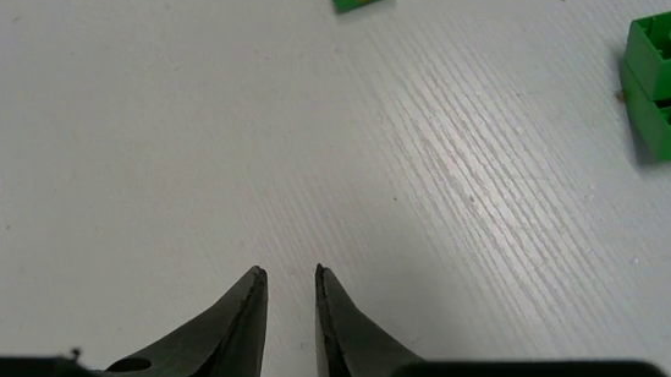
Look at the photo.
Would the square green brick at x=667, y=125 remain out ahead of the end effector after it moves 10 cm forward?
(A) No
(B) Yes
A
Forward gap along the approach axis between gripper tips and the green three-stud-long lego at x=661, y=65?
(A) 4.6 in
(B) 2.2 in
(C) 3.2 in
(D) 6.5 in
C
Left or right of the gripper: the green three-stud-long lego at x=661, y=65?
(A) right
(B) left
A
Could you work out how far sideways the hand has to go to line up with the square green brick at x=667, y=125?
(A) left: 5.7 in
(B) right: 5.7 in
B
